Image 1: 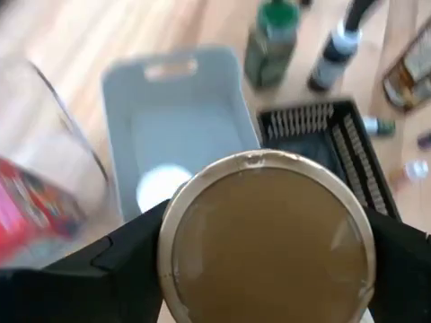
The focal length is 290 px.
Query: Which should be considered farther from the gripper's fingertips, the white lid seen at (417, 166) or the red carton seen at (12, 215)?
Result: The white lid
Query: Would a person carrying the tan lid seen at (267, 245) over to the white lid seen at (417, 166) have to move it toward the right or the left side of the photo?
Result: Right
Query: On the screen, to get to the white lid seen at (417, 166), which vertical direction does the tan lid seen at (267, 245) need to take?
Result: Up
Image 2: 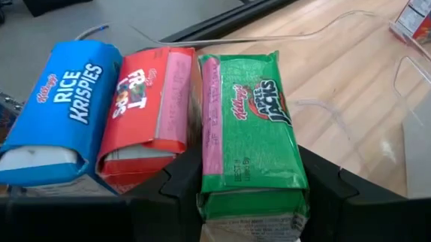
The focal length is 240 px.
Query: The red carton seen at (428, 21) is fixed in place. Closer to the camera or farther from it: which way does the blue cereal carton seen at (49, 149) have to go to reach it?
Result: Farther
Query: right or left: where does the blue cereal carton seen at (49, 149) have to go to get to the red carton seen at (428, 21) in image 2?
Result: Right
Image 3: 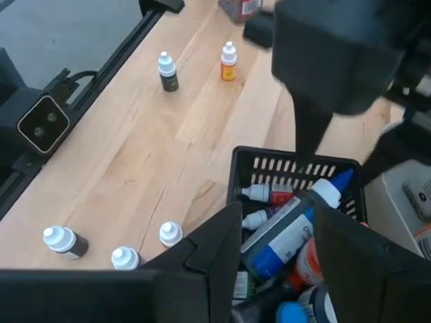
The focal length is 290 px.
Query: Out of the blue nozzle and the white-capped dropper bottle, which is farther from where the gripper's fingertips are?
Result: The white-capped dropper bottle
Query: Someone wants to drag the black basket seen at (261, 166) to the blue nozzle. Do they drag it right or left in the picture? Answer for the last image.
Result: Right
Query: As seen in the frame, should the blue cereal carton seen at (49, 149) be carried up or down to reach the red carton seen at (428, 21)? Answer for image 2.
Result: Up
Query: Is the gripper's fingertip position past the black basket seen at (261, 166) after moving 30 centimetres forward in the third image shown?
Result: Yep
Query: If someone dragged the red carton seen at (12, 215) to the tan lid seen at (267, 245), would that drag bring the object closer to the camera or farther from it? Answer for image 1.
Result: Closer
